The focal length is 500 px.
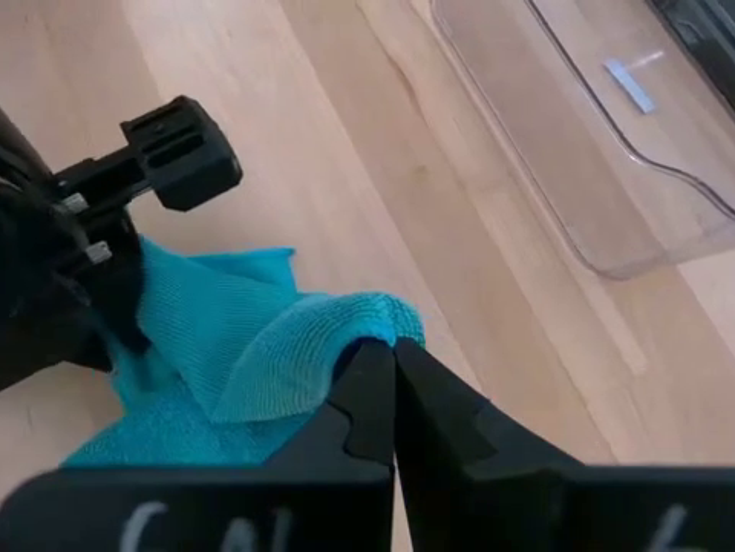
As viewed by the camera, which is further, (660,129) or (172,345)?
(660,129)

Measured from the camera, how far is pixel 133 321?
0.23m

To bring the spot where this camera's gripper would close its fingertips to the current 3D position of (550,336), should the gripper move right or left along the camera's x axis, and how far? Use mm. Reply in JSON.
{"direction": "right", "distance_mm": 94}

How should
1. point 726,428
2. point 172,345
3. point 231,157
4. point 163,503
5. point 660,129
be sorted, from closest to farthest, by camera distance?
point 163,503, point 231,157, point 172,345, point 726,428, point 660,129

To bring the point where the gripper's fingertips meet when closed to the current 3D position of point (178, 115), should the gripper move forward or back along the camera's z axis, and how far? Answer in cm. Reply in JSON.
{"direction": "forward", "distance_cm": 8.5}

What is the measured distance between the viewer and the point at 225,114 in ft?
0.98

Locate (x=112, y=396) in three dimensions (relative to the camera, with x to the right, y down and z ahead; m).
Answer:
(-0.130, 0.061, 0.248)

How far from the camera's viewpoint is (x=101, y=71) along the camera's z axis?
299 millimetres

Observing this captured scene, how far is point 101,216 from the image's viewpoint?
0.19 metres

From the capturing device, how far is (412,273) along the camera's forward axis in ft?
0.93

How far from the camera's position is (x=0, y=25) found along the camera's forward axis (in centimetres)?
30.1

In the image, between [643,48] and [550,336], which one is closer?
[550,336]

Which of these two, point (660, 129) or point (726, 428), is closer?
point (726, 428)

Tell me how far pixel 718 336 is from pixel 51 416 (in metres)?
0.36

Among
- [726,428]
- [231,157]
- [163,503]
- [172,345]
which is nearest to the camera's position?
[163,503]

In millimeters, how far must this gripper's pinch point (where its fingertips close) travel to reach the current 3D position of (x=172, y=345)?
163

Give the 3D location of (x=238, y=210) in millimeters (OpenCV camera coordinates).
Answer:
(-74, -37, 283)

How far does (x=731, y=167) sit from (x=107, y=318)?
14.77 inches

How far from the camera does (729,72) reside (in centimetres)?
33.5

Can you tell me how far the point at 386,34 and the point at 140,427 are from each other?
0.902 feet

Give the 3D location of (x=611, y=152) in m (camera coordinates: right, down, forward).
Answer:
(0.153, -0.078, 0.316)

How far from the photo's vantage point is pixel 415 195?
11.63 inches

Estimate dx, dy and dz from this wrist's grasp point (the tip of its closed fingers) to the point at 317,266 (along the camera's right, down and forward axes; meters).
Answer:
(-0.035, -0.024, 0.169)

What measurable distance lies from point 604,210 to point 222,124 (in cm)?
23.6

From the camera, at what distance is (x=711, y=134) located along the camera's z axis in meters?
0.33

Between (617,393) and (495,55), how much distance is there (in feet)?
0.73
